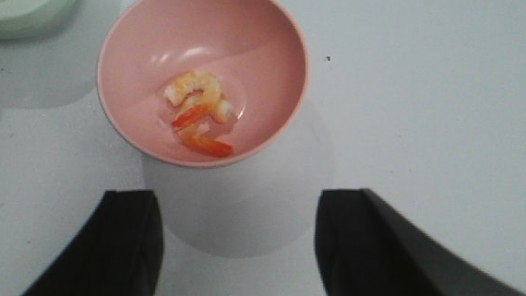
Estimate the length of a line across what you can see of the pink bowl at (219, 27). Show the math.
Real span: about 13.2 cm
Edges: (98, 73), (306, 73)
Apparent span = 306 - 98 = 208 px
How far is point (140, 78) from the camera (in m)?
0.323
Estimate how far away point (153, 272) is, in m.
0.102
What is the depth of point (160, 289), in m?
0.290
